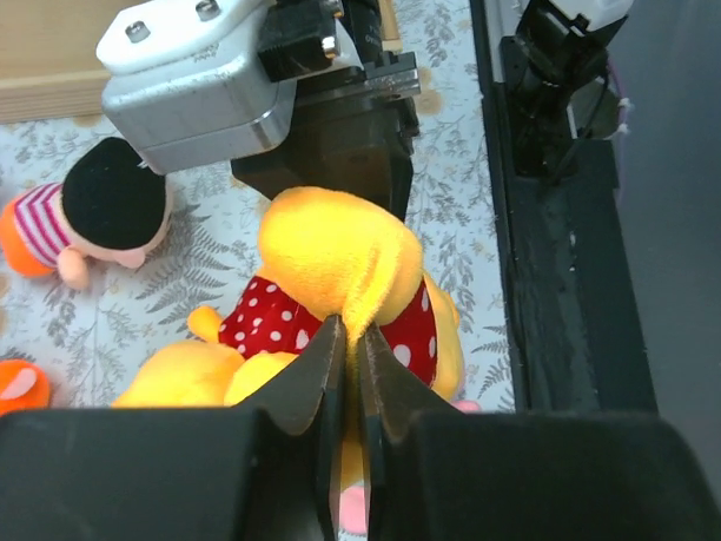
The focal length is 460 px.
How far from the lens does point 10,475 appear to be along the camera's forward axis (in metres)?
0.030

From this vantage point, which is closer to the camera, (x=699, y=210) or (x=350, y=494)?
(x=350, y=494)

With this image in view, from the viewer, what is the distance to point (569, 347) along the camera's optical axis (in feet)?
1.486

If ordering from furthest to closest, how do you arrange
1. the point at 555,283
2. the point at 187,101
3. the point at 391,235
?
the point at 555,283, the point at 391,235, the point at 187,101

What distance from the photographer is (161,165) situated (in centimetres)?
12.5

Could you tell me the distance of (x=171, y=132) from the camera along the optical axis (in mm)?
115

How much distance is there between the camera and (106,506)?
0.029 metres

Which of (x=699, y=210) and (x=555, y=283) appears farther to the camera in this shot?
(x=699, y=210)

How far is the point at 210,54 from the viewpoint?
0.104 metres

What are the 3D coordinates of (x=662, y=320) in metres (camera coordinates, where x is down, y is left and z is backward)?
(0.050, -0.305, -0.464)

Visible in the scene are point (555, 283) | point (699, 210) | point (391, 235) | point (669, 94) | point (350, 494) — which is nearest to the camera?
point (391, 235)

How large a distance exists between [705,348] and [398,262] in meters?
0.465

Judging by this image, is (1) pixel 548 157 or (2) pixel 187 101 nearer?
(2) pixel 187 101

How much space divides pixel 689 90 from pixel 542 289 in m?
0.335

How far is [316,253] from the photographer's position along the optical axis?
13.5 cm

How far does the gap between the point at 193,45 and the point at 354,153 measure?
0.228 ft

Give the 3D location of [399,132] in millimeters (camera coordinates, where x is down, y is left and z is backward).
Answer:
(-58, -17, -195)

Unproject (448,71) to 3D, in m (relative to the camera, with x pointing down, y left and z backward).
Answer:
(-0.246, -0.108, -0.570)

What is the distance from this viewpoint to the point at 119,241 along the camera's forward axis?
414 millimetres

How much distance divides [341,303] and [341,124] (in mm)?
66

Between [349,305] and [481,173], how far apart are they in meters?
0.427

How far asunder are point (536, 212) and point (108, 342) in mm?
463

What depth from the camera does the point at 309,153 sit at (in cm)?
16.8
